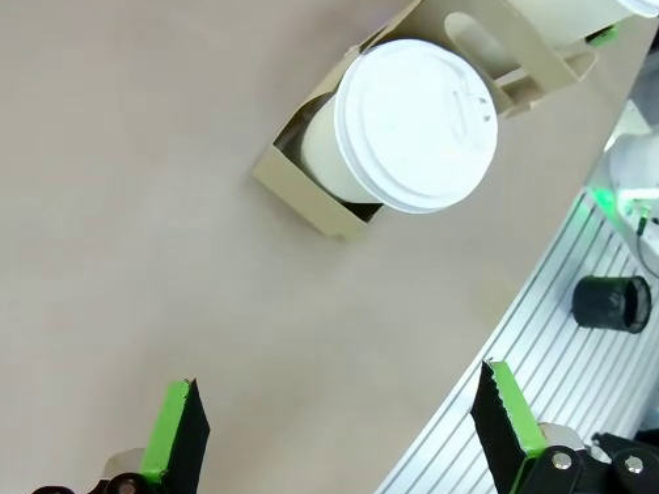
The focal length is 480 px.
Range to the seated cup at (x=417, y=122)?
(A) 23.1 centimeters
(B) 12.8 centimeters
(A) 23.1 centimeters
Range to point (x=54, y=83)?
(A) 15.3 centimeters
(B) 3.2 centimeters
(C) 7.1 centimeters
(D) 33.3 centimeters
(D) 33.3 centimeters
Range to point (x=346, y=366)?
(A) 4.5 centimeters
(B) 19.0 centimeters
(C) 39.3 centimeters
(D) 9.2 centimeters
(C) 39.3 centimeters
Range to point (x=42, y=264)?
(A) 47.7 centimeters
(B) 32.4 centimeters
(B) 32.4 centimeters
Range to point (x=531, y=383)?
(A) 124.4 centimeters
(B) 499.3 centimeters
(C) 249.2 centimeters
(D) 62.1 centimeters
(D) 62.1 centimeters
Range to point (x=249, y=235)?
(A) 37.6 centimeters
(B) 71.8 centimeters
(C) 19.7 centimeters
(A) 37.6 centimeters
